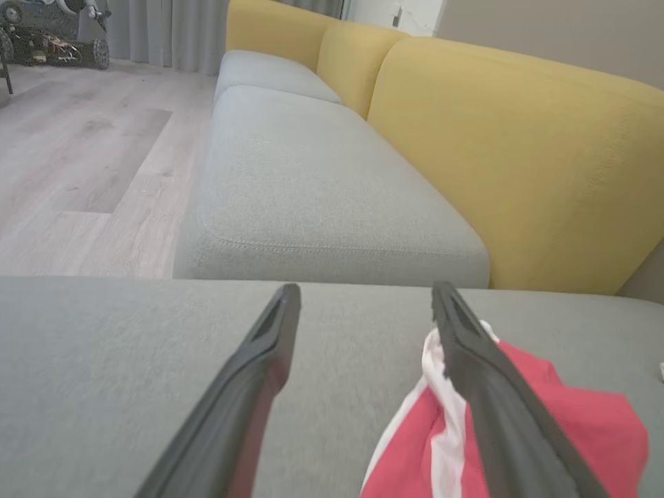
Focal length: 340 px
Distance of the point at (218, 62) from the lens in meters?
3.2 m
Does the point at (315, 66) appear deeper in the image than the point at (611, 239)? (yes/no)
yes
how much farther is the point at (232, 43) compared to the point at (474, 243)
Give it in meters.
1.9 m
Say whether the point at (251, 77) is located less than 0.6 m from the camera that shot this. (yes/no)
no
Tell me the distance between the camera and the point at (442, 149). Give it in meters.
0.9 m
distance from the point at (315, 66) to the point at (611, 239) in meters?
2.4 m
